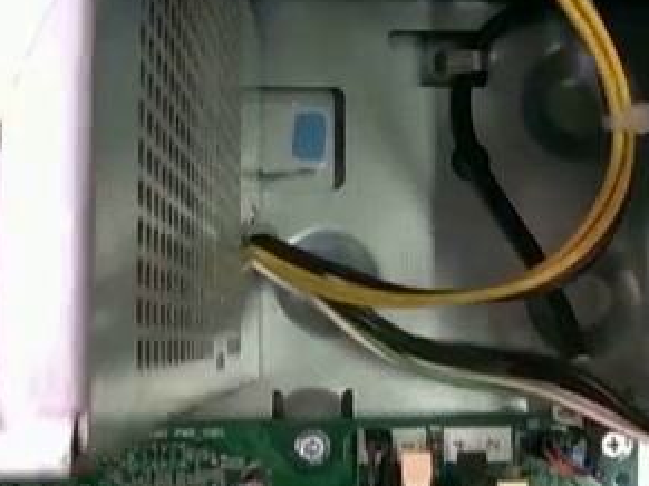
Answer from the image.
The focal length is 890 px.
<question>What is the depth value of the perforated metal supply box @ (148, 183)? Report lengths in cm. A rough figure will do.</question>
<answer>10 cm.</answer>
<question>What is the depth value of pixel (382, 154)? Report lengths in cm. A rough figure will do.</question>
<answer>23 cm.</answer>
<question>What is the depth value of pixel (12, 192)? Report lengths in cm. A rough figure will do.</question>
<answer>7 cm.</answer>
<question>What is the depth value of pixel (41, 130)? Report lengths in cm. A rough figure will do.</question>
<answer>7 cm.</answer>
<question>What is the depth value of pixel (103, 210)? Report lengths in cm. A rough figure will do.</question>
<answer>8 cm.</answer>
<question>What is the depth value of pixel (407, 10)? Report lengths in cm. A rough figure will do.</question>
<answer>23 cm.</answer>
